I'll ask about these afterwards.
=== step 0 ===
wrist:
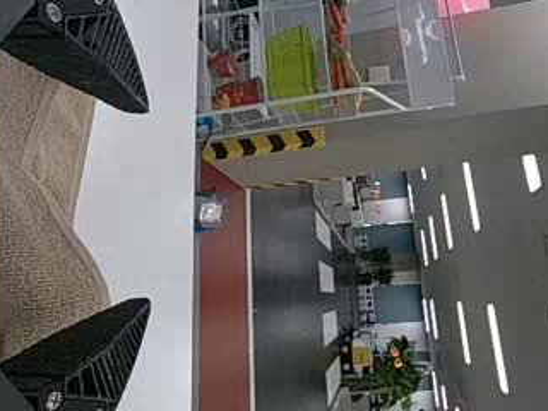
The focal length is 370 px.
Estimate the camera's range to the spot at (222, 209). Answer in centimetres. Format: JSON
{"result_cm": 224}
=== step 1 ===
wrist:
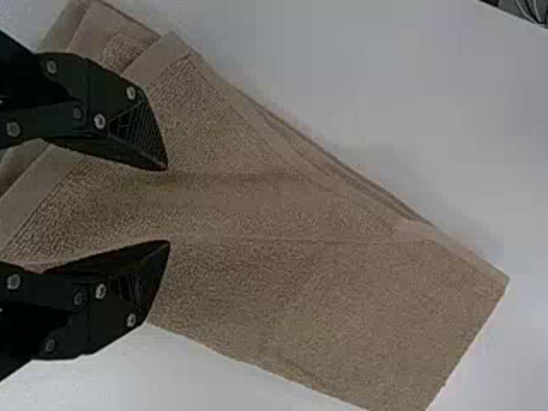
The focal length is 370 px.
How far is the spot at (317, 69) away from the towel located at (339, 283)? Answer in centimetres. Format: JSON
{"result_cm": 17}
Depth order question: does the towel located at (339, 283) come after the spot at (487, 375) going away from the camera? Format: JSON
{"result": false}
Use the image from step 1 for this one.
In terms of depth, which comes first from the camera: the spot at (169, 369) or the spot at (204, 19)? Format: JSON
{"result": "spot at (204, 19)"}
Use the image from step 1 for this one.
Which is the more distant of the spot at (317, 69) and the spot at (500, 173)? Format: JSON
{"result": "spot at (500, 173)"}
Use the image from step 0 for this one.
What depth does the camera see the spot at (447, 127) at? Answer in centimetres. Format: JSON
{"result_cm": 212}
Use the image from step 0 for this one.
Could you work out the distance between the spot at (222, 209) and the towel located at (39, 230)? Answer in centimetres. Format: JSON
{"result_cm": 204}
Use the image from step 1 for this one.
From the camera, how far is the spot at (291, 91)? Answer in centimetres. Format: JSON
{"result_cm": 28}
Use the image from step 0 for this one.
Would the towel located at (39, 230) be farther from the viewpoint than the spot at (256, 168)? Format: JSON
{"result": false}
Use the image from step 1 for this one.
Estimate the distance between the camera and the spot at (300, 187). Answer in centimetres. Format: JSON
{"result_cm": 29}
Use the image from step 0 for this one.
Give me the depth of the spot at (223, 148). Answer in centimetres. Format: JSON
{"result_cm": 244}
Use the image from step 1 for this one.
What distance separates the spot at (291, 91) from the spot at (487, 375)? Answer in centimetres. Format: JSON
{"result_cm": 40}
